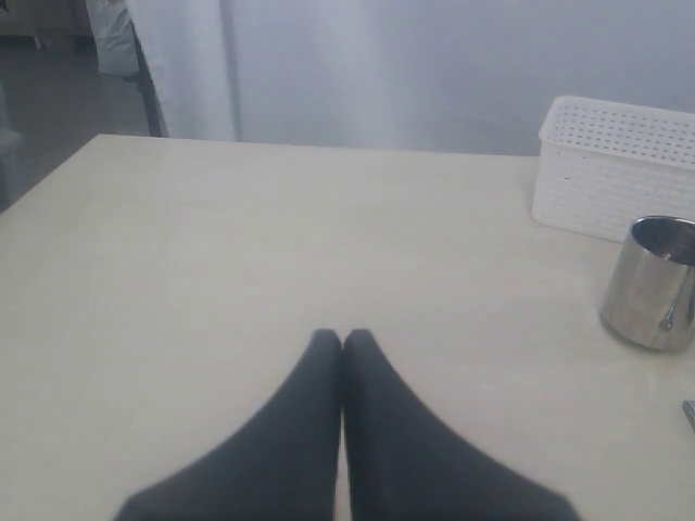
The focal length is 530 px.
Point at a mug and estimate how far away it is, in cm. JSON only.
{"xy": [652, 282], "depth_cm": 37.2}
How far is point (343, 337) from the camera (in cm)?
10.8
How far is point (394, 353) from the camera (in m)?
0.395
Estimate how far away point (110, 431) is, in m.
0.331
